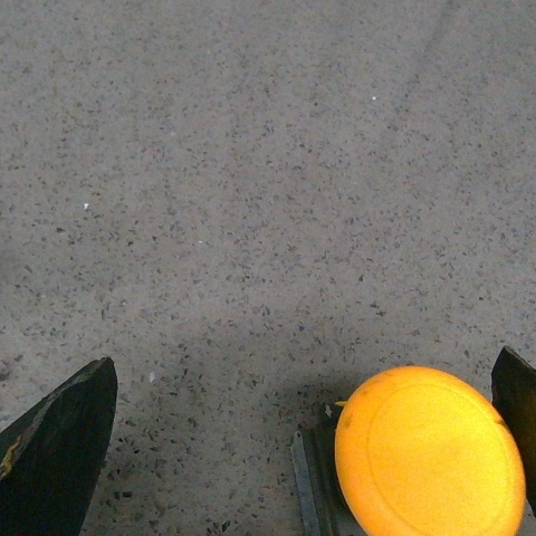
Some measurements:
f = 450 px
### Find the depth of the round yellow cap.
8 centimeters

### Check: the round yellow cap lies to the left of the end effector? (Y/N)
N

